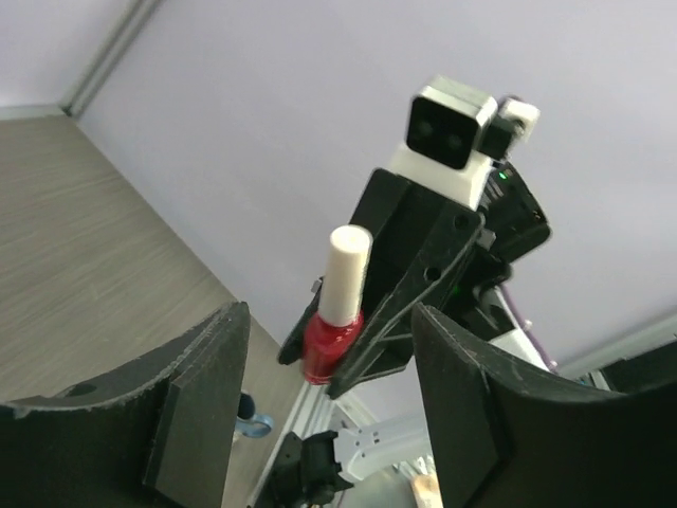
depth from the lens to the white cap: 0.150 metres
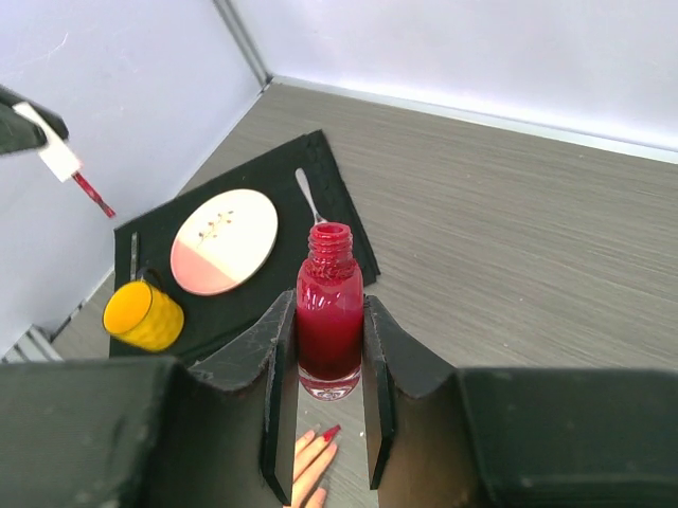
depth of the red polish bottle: 0.115 metres
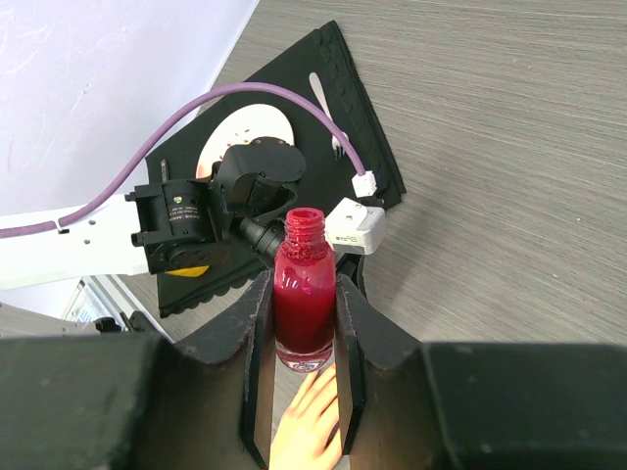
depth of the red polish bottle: 0.116 metres
